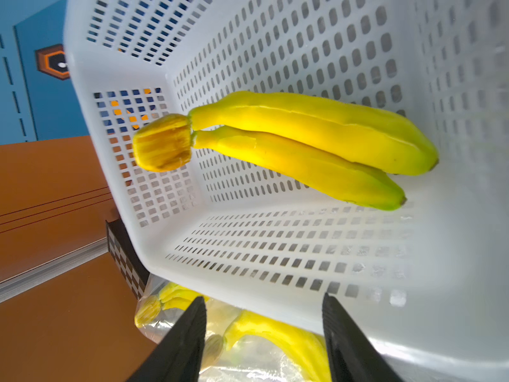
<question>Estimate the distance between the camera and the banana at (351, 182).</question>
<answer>0.139 m</answer>
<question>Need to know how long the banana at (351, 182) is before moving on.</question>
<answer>0.160 m</answer>
